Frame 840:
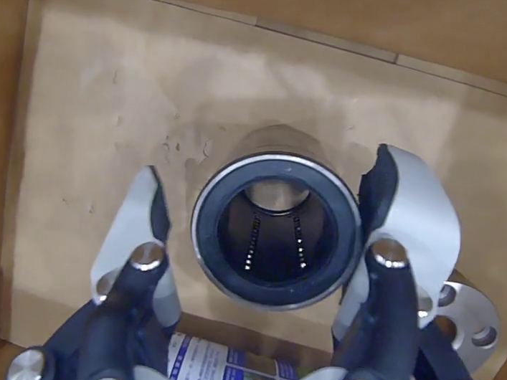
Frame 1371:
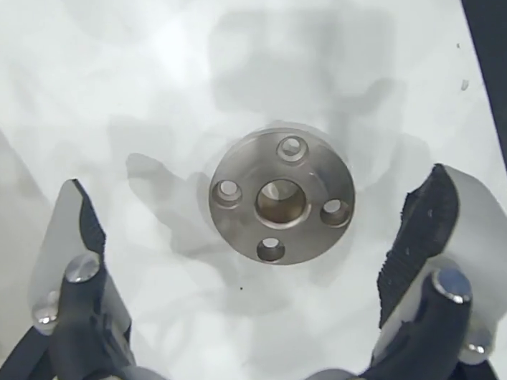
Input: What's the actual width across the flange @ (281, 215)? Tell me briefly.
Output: Around 0.057 m across.
